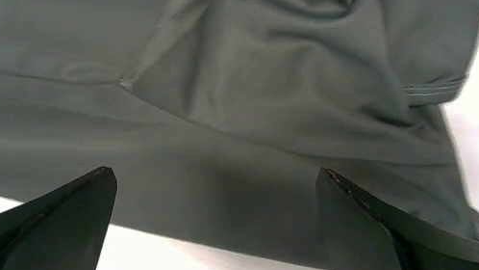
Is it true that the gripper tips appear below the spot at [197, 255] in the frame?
No.

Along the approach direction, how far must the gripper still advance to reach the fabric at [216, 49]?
10 cm more.

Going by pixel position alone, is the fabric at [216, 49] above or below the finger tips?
The fabric at [216, 49] appears above the finger tips in the photo.

